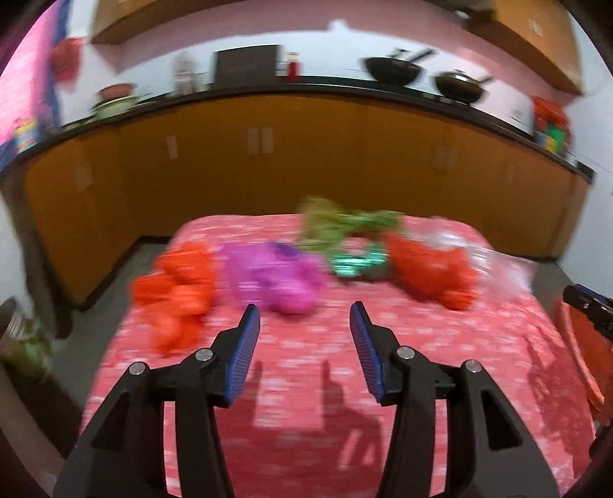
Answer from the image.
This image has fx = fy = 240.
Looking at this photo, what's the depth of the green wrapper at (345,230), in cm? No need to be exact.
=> 31 centimetres.
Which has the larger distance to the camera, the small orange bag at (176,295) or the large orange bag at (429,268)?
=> The large orange bag.
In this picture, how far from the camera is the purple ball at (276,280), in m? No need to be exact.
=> 0.21 metres.
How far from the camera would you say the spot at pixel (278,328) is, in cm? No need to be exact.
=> 21 centimetres.
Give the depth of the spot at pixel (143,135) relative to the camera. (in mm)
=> 807 millimetres.
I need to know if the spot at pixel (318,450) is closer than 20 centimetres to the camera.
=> Yes.
